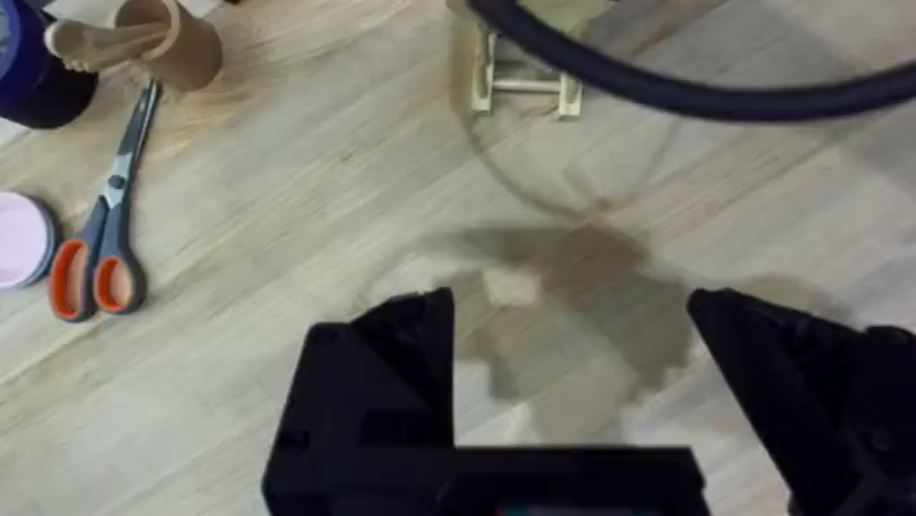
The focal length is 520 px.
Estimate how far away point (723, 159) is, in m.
0.397
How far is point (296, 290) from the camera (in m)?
0.421
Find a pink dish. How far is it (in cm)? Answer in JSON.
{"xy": [26, 234], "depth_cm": 43.4}
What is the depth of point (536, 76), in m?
0.414
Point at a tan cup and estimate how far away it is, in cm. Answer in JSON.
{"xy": [182, 62], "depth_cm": 40.5}
